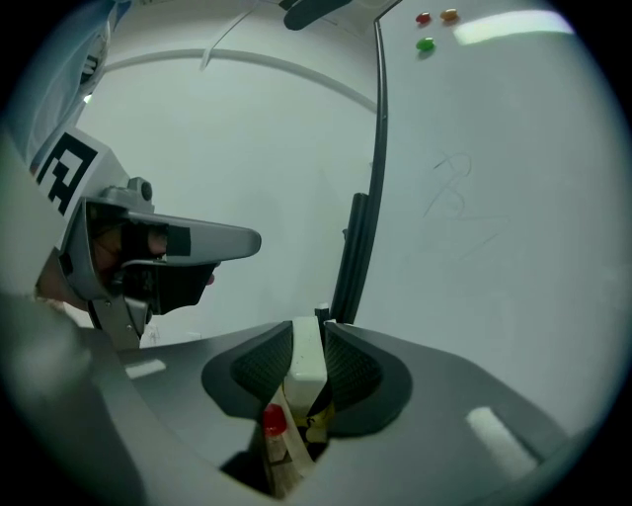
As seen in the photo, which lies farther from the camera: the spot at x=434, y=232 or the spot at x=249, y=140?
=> The spot at x=249, y=140.
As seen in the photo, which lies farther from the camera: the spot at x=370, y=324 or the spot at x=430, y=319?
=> The spot at x=370, y=324.
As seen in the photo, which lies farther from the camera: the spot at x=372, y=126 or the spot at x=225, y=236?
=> The spot at x=372, y=126.
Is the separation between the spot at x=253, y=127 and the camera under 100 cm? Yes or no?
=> Yes.
